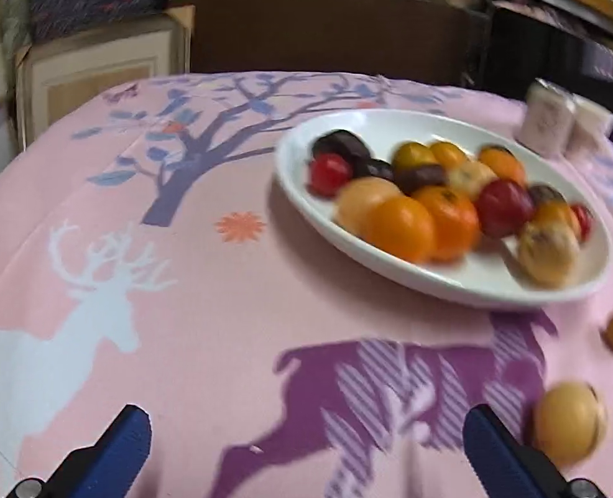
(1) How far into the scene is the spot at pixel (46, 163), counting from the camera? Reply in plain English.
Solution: Seen from the camera, the spot at pixel (46, 163) lies at a depth of 12.5 inches.
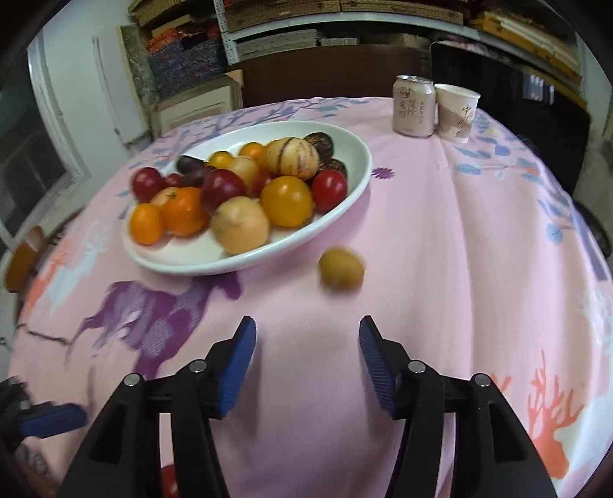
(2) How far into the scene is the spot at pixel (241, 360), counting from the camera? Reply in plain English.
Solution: Seen from the camera, the spot at pixel (241, 360) lies at a depth of 3.7 inches.
